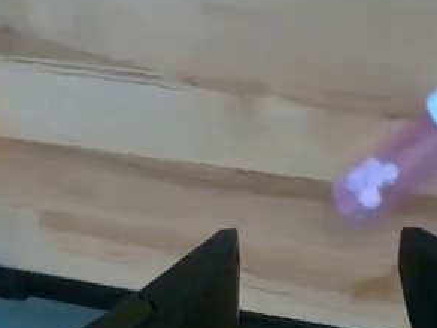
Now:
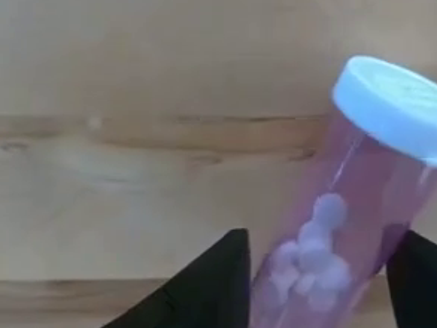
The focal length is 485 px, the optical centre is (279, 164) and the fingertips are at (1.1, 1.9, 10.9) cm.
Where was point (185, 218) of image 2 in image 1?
[318, 144]
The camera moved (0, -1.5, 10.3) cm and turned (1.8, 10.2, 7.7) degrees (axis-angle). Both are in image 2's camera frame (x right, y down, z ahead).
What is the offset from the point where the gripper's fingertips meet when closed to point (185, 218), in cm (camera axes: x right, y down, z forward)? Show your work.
Match in image 1: (318, 144)
Lens distortion: small
With the camera's turn undone = (318, 144) rotated by (-1.8, -10.2, -7.7) degrees = (230, 160)
Parallax in y = 160 − 218 = -58 px
Pixels from centre = 160 − 164 = -4 px
Depth = (focal length × move down − pixels from centre × move ahead) / parallax = (485 × (-1.5) − (-4) × 10.3) / (-58) = (-727.5 − (-41.2)) / (-58) = -686.3 / (-58) = 11.8 cm
Right of the camera = (x − centre x) × depth / focal length = (185 − 279) × 11.8 / 485 = -2.3 cm
Down from the camera = (y − centre y) × depth / focal length = (218 − 164) × 11.8 / 485 = 1.3 cm
Offset = (right, down, depth) − fingertips = (-2.3, 1.3, 11.8) − (1.1, 1.9, 10.9) = (-3.4, -0.6, 0.9) cm
If I closed now, would that point be between the fingertips? maybe
